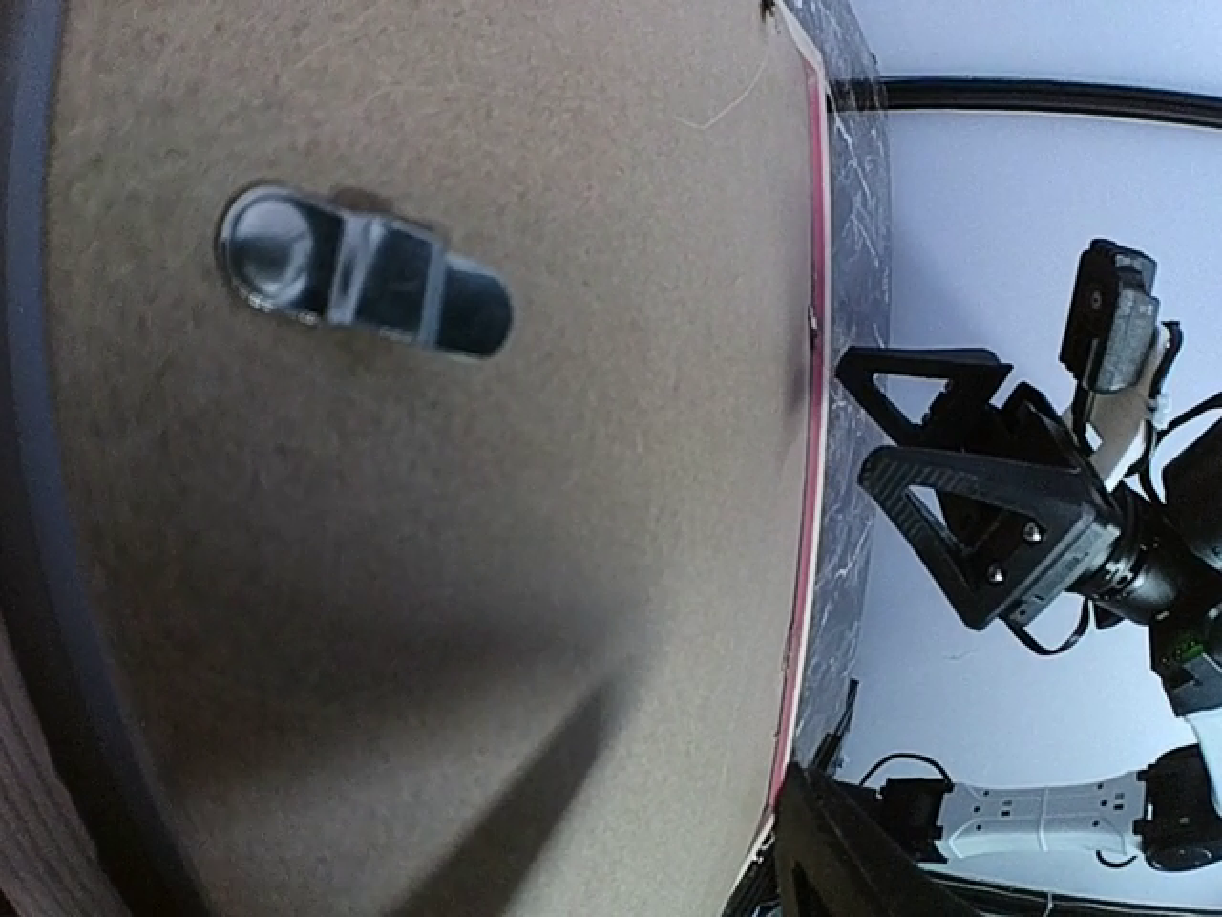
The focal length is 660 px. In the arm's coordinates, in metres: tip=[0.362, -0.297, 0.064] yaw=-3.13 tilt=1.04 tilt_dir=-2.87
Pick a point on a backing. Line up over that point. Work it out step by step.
Backing: at (480, 575)
Where the gripper would land: (474, 753)
Gap right in the image ≈ 0.007 m
Gap up in the image ≈ 0.032 m
Image right, in the arm's axes = (cos(yaw), sin(yaw)) = (cos(-3.13), sin(-3.13)) = (-1.000, -0.012)
Image up, in the arm's axes = (-sin(yaw), cos(yaw)) = (0.012, -1.000)
Move = gap right × image right + gap up × image up = 0.007 × (-1.000, -0.012) + 0.032 × (0.012, -1.000) = (-0.007, -0.032) m
Target = tip + move = (0.362, -0.297) + (-0.007, -0.032) = (0.355, -0.329) m
Distance to move = √((-0.007)² + (-0.032)²) = 0.033 m
Lined up before the move (within 0.02 m)? 0.033 ≥ 0.02, so no
